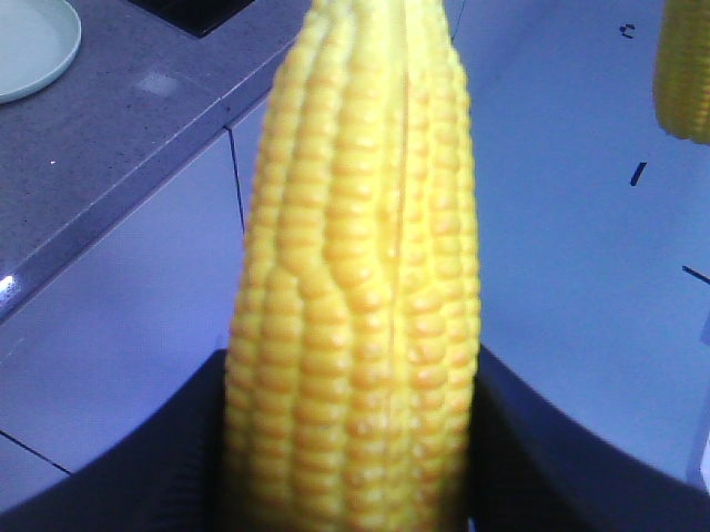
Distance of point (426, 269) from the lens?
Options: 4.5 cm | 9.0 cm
9.0 cm
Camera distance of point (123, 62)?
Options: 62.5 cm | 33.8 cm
62.5 cm
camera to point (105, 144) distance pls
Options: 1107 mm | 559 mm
559 mm
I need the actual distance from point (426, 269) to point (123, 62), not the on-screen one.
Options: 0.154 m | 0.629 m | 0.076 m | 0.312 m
0.629 m
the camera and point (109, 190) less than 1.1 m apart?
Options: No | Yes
Yes
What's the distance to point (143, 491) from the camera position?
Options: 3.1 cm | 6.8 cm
6.8 cm
